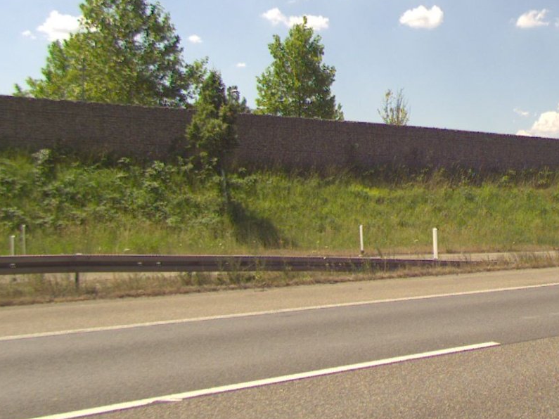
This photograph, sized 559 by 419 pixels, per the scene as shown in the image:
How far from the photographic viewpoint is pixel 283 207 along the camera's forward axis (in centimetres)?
2926

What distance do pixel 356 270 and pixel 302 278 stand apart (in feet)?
5.12

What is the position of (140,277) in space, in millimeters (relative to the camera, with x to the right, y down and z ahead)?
(-2508, 1232, 13995)

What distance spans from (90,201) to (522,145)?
23.0m

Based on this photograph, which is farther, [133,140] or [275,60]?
[275,60]

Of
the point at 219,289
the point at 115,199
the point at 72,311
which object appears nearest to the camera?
the point at 72,311

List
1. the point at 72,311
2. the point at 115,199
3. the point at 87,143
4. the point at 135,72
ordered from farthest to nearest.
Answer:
the point at 135,72, the point at 87,143, the point at 115,199, the point at 72,311

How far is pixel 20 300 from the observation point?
1203cm

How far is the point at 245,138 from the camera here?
31.8m

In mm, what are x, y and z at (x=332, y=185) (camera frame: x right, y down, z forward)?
(2407, -1005, 31272)

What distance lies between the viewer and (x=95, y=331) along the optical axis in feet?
29.9

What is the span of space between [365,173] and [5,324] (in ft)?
79.4

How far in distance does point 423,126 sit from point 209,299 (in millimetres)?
25019

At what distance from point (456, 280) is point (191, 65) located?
1028 inches

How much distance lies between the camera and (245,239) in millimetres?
26307

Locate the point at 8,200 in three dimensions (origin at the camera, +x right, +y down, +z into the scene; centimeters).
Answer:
(-894, -30, 2622)

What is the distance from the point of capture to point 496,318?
9281 millimetres

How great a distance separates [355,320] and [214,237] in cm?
1735

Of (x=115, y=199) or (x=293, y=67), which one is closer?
(x=115, y=199)

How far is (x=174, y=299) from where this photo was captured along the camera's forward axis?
12298 mm

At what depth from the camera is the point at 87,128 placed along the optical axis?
2988 cm

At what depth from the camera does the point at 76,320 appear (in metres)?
10.1

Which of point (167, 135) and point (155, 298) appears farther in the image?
point (167, 135)
